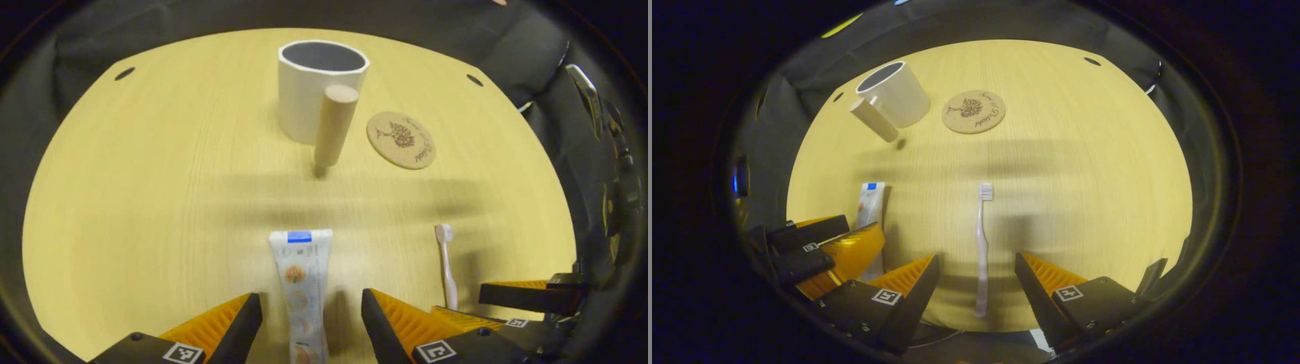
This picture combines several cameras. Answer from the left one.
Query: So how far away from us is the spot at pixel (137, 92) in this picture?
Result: 0.238 meters
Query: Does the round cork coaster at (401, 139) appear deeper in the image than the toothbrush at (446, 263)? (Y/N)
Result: Y
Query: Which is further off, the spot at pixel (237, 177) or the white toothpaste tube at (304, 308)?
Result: the spot at pixel (237, 177)
